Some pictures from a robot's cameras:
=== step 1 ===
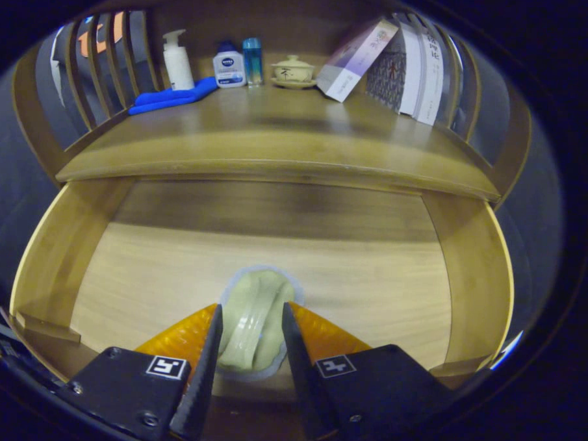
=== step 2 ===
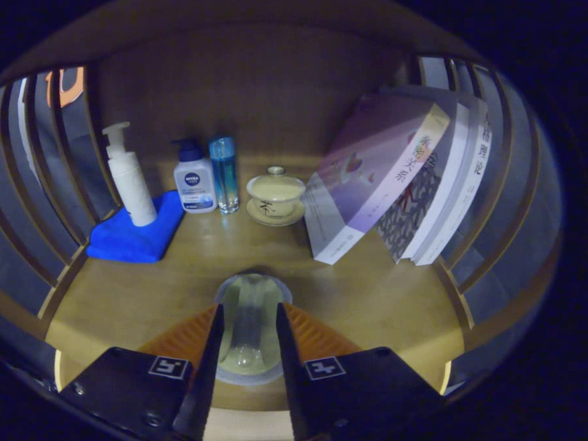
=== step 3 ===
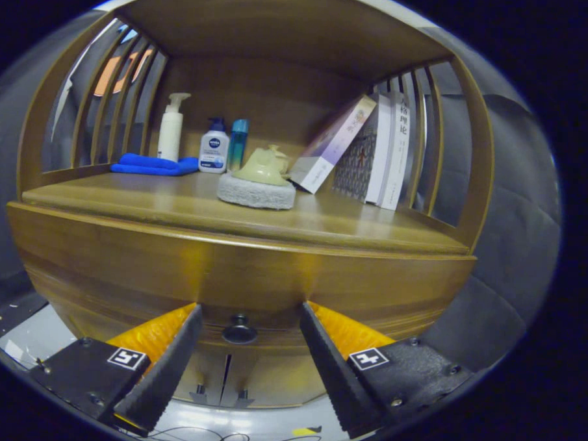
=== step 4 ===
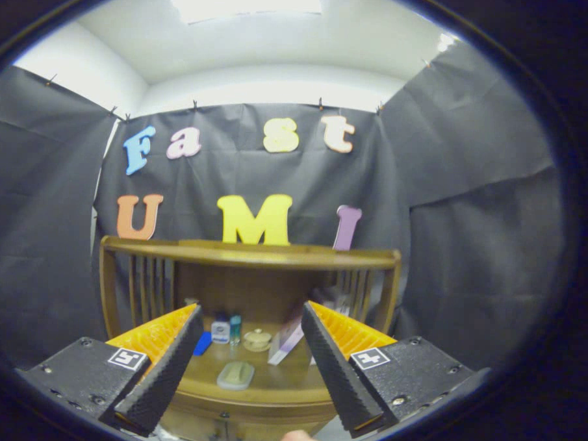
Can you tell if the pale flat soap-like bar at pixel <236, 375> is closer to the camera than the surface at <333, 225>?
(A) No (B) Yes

(B)

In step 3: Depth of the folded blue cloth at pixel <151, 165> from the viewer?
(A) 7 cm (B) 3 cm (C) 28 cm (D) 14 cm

(C)

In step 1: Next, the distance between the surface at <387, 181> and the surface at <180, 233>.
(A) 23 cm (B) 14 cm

(A)

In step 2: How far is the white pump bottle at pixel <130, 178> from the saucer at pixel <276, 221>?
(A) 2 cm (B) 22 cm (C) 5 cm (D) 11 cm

(B)

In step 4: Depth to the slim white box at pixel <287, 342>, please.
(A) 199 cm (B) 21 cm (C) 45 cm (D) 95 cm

(C)

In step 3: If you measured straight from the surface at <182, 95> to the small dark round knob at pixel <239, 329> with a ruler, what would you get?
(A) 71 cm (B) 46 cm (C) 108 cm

(B)

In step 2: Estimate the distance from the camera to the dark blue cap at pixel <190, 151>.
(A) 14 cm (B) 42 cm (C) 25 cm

(C)

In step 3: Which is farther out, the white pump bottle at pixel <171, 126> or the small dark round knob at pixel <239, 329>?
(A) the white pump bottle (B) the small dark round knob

(A)

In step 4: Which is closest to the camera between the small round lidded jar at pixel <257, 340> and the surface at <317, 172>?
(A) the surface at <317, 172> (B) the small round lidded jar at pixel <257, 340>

(B)

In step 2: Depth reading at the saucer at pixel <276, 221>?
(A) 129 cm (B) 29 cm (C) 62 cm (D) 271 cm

(B)

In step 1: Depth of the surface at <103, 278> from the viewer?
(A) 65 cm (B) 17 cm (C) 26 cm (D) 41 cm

(B)

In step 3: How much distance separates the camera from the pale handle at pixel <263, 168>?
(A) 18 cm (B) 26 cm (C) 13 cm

(A)

